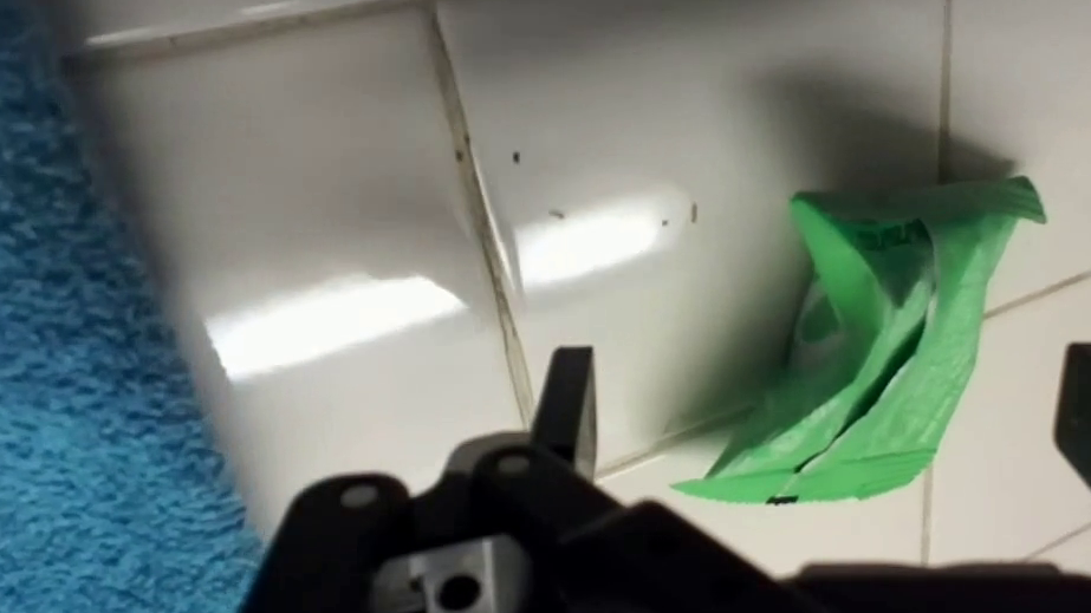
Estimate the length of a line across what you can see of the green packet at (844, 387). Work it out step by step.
Real size ≈ 7.8 cm
Edge pixels: (799, 500), (926, 189)
Size in the image = √((926 - 799)² + (500 - 189)²) = 336 px
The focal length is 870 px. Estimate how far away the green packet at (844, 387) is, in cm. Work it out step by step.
Distance from the camera = focal length · real size / size in the image = 870 · 7.8 / 336 = 20.2 cm
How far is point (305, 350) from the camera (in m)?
0.160
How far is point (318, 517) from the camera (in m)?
0.103
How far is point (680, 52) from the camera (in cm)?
16.7
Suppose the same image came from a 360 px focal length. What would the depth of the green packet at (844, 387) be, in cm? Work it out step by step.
Distance from the camera = focal length · real size / size in the image = 360 · 7.8 / 336 = 8.4 cm
